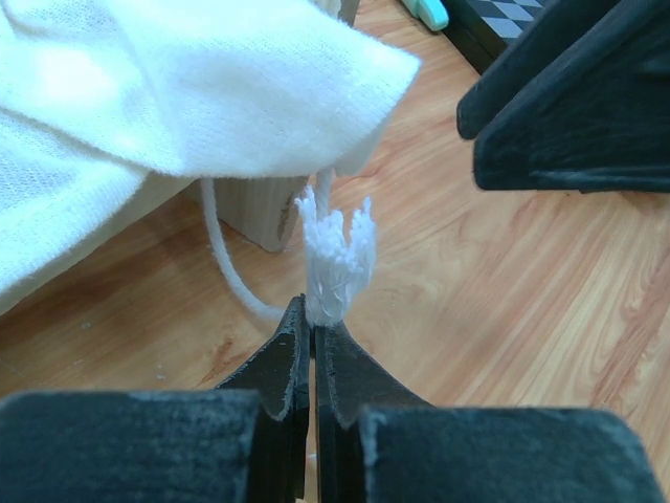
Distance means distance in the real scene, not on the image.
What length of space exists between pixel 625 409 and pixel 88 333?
0.264m

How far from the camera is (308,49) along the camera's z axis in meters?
0.084

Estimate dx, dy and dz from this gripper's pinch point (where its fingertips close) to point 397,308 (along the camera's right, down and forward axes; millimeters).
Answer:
(39, 11, 90)

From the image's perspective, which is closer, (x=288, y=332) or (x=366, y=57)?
(x=366, y=57)

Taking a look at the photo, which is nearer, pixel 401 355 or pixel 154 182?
pixel 154 182

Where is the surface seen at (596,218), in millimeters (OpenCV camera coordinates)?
(192, -24, 338)

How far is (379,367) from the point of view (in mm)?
92

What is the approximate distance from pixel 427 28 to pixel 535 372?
0.378m

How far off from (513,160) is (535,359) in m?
0.174

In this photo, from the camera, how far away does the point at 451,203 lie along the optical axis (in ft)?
0.999

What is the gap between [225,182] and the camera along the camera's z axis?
22.6cm

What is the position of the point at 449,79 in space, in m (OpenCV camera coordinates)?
(0.104, -0.157, 0.416)

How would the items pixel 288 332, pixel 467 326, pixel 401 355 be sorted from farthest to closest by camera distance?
pixel 467 326
pixel 401 355
pixel 288 332

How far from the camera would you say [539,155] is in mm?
99

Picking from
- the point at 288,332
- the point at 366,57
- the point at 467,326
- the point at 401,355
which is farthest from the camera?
the point at 467,326

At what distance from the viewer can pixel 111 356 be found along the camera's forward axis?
0.185 m

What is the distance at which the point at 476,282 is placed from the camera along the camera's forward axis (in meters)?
0.266

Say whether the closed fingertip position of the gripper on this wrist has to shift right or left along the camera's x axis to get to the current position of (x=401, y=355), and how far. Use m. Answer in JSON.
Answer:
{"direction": "right", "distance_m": 0.039}

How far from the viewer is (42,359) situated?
0.580 feet

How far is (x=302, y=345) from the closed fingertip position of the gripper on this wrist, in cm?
4.6

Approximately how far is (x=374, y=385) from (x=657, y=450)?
224 millimetres

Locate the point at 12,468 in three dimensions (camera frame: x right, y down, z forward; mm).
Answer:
(-22, 15, 30)

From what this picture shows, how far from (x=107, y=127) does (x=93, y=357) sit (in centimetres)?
12.5

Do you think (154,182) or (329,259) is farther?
(154,182)

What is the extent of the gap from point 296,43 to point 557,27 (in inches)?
3.31

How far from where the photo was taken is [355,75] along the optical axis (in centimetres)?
8.7

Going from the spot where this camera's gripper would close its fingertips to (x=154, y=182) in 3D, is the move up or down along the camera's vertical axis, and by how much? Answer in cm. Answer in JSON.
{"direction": "up", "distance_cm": 3.8}
